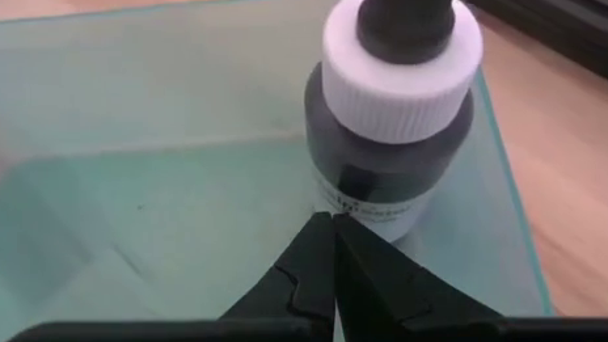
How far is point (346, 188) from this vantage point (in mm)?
99

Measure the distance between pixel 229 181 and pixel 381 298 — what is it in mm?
113

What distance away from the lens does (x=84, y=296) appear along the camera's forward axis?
0.500 ft

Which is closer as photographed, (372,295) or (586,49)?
(372,295)

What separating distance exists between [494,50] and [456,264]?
0.329 ft

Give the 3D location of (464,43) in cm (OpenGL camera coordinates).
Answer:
(2.9, 2.3, -7.7)

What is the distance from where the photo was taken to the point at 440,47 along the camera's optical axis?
0.243 ft

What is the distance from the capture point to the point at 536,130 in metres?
0.17

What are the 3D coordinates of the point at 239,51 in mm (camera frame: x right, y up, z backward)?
(-22, 40, -140)

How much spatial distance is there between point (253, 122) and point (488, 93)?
0.326 feet

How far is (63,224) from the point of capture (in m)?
0.16

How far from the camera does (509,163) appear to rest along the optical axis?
167mm

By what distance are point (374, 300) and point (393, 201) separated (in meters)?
0.04

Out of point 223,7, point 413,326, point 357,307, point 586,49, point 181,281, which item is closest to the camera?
point 413,326

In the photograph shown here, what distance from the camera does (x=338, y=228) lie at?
95mm

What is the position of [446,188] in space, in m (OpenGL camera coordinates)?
(0.053, -0.006, -0.162)

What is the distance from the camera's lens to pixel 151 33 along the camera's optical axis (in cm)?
12.7

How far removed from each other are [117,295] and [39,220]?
0.05 meters

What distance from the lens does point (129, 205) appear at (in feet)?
0.55

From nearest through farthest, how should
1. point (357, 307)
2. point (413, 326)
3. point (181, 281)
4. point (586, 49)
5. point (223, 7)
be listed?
point (413, 326) → point (357, 307) → point (223, 7) → point (181, 281) → point (586, 49)

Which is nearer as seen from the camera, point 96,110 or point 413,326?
point 413,326

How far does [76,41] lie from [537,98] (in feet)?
0.58

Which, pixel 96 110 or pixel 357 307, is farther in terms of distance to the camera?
pixel 96 110
